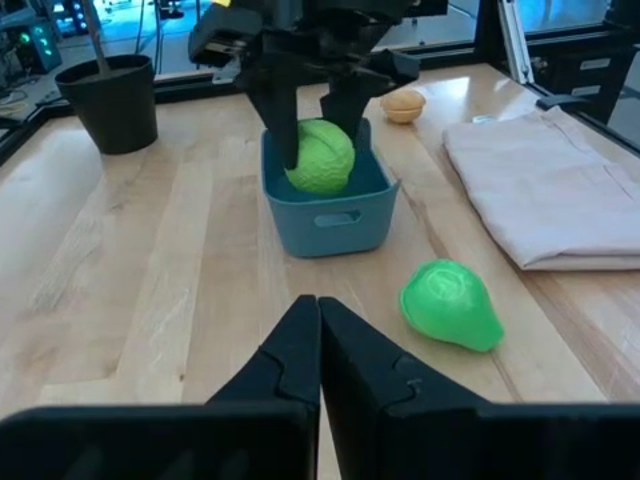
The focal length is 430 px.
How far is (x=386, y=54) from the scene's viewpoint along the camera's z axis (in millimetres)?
345

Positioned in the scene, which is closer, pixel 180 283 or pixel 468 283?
pixel 468 283

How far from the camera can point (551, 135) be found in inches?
18.38

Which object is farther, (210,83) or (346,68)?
(210,83)

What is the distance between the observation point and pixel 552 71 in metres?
0.761

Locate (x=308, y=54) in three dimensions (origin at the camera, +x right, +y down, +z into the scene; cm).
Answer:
(-0.9, -13.1, 30.4)

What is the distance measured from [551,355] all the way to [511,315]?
0.035m

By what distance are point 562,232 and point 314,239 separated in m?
0.181

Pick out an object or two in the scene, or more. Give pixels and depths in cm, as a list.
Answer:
- pale yellow-green fruit (322, 155): 30.9 cm

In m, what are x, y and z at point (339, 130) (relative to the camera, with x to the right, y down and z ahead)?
(0.013, -0.080, 0.318)

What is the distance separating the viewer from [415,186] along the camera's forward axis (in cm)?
43.2

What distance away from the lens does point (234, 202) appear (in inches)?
17.02

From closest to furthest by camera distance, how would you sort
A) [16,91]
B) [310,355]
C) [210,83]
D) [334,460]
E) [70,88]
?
[310,355]
[334,460]
[70,88]
[210,83]
[16,91]

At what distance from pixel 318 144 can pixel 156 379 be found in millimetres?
192

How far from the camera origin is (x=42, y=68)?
4208 millimetres

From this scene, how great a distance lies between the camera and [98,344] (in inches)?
11.41

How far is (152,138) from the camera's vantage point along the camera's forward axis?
568 mm

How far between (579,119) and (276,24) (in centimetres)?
40.7
